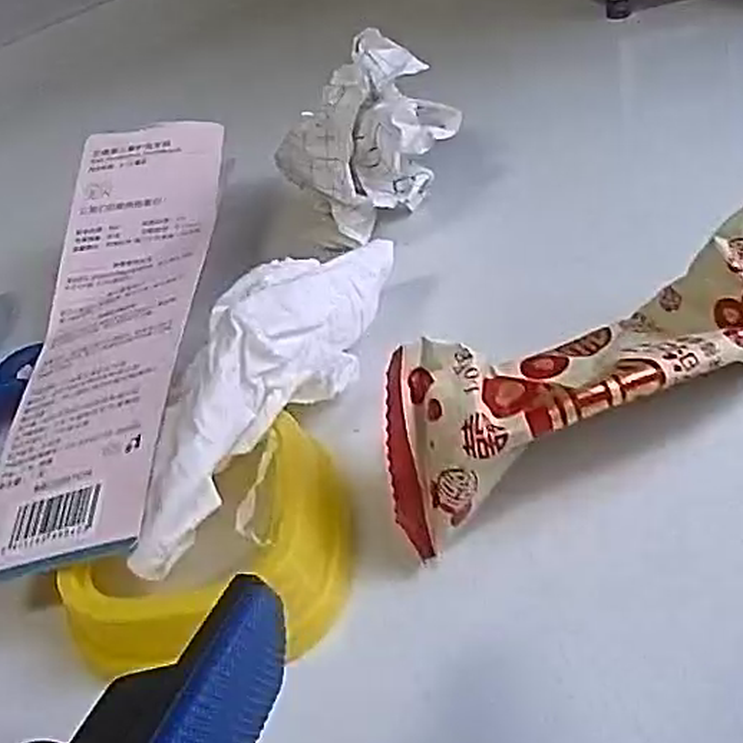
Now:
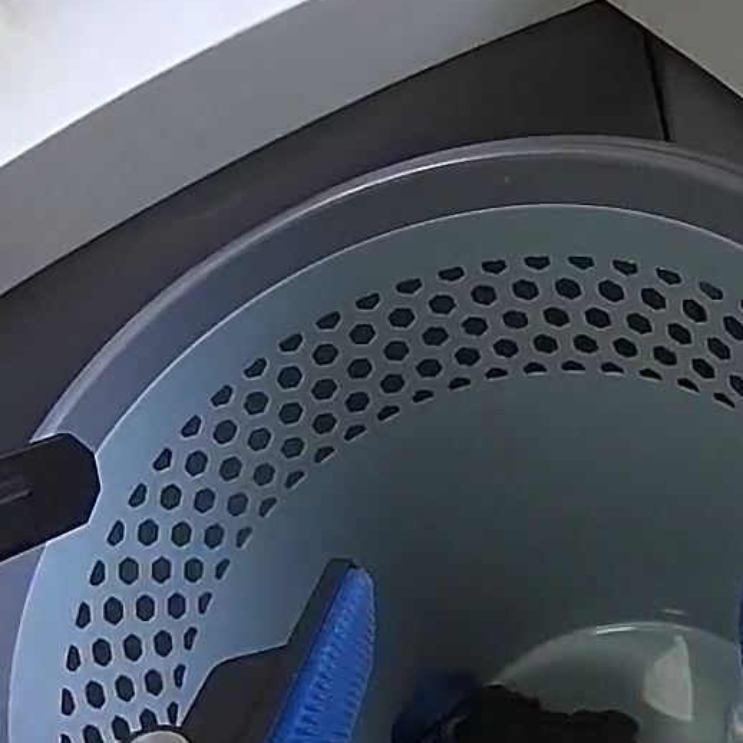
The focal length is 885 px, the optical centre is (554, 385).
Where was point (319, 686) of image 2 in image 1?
on the gripper
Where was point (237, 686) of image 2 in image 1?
on the gripper
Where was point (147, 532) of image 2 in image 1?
out of view
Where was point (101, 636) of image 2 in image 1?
out of view
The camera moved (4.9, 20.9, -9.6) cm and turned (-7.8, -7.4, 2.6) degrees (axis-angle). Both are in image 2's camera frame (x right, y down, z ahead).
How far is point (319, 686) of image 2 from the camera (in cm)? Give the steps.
Match in image 1: it moves with the camera, so can't triangulate
Depth ≈ 9.6 cm
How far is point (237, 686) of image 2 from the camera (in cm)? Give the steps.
Match in image 1: it moves with the camera, so can't triangulate
Depth ≈ 9.1 cm
